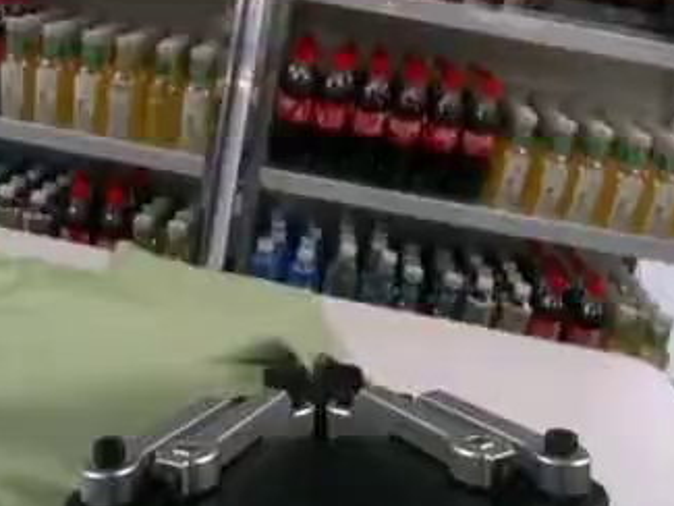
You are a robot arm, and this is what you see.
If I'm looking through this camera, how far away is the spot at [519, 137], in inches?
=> ~52 in
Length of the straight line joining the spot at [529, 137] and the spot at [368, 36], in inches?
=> ~18 in
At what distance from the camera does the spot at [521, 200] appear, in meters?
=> ~1.36 m
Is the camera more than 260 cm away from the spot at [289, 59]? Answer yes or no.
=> No
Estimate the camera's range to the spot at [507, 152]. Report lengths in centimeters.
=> ~132 cm
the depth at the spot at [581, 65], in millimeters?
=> ~1583 mm
